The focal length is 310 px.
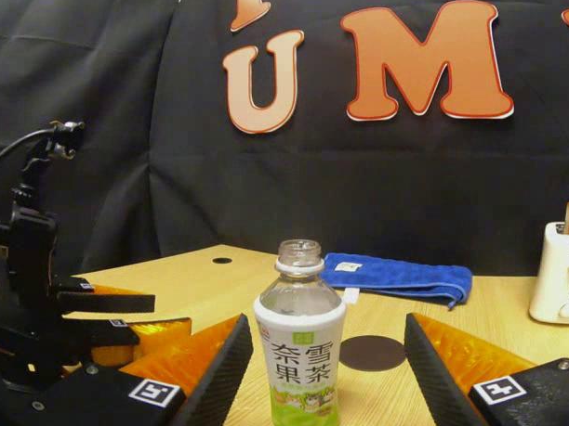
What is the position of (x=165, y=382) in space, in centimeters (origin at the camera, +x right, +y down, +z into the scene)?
(-4.5, 6.9, 8.5)

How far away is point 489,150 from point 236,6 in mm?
883

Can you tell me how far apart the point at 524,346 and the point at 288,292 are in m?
0.349

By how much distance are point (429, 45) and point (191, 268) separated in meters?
0.756

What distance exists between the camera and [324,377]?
15.8 cm

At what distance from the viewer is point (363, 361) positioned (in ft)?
0.988

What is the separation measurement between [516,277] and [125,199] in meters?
1.170

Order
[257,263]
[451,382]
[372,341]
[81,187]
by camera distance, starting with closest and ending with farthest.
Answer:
1. [451,382]
2. [372,341]
3. [257,263]
4. [81,187]

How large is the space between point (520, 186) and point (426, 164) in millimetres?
195

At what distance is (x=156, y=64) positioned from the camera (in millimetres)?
957

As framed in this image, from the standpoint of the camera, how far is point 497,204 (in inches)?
18.07

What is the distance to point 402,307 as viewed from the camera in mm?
440

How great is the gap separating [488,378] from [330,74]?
0.672m

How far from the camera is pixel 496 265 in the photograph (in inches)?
19.07

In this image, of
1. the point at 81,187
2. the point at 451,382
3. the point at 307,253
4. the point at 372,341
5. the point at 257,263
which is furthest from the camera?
the point at 81,187

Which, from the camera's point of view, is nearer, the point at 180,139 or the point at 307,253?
the point at 307,253

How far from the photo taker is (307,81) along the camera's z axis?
0.632m

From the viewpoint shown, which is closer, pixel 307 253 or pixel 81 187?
pixel 307 253

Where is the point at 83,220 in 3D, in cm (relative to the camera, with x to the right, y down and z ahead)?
(-74.2, 4.7, 91.8)

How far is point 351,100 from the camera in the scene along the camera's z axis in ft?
1.898

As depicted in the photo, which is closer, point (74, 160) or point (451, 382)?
point (451, 382)

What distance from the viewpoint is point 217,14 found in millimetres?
790

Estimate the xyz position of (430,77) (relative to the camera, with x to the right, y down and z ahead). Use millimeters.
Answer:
(276, -296, 471)
